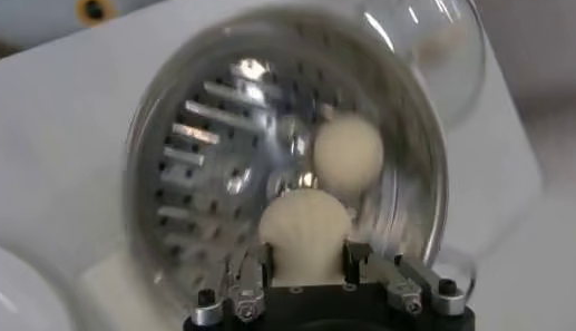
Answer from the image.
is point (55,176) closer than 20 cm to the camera No.
